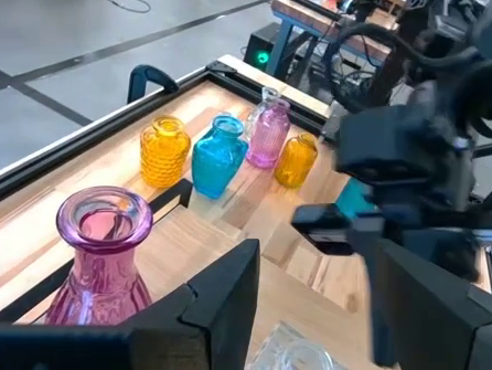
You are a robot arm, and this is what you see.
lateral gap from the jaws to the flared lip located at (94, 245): 8.0 cm left
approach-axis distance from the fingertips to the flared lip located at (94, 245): 1.7 cm
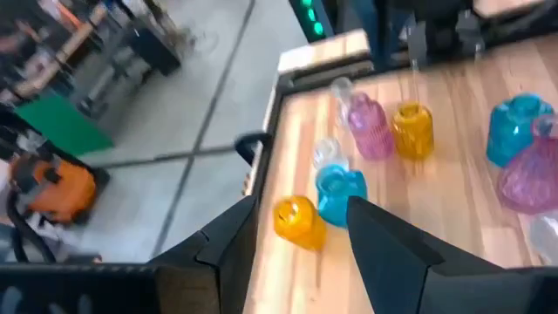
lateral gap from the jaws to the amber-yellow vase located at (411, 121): 18.8 cm right
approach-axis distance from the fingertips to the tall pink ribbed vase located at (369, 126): 36.2 cm
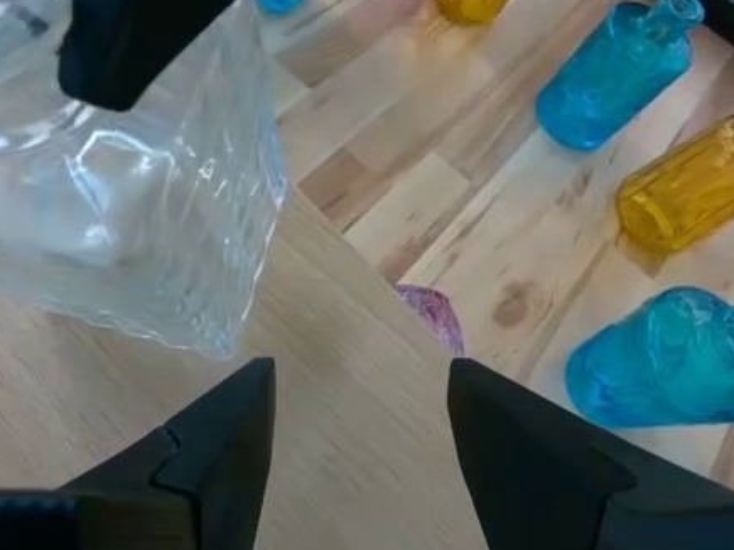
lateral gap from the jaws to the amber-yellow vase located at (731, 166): 23.7 cm right
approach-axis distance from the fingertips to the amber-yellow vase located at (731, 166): 23.6 cm
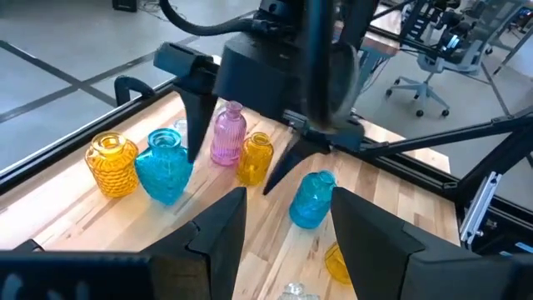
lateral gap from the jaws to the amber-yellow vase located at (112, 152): 23.9 cm left
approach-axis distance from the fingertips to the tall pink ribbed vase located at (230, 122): 38.8 cm
